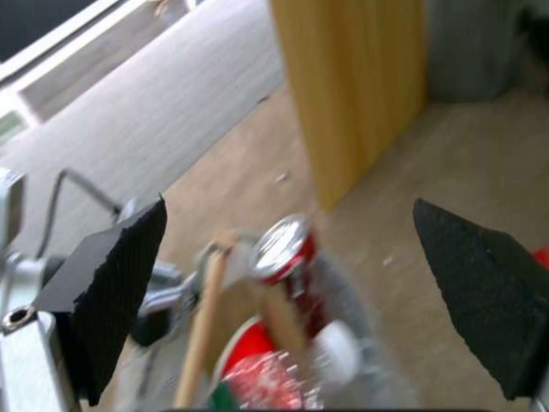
[request] need distance the point at 536,148 to the point at 437,123
(in inches)
[reply] Close to 8.2 inches.
[request] The point at 538,225 is how far from the point at 382,35 (inches)?
[reply] I'd say 16.4 inches.
[request] Identify whichever of the point at 538,225 and the point at 496,138 lies farther from the camera.
[reply] The point at 496,138 sits farther back.
